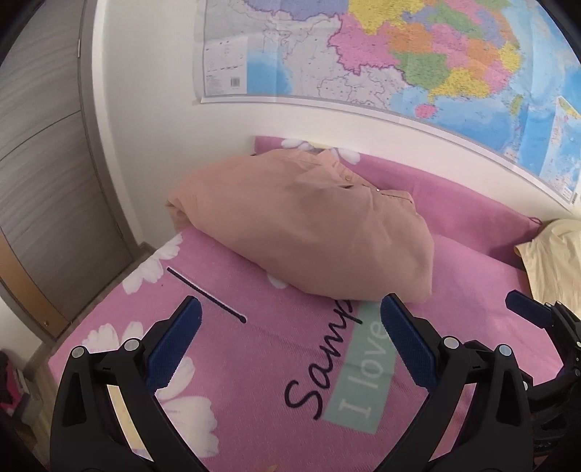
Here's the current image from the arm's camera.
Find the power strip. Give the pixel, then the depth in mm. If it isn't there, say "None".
None
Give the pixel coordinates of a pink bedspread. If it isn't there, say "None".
(254, 363)
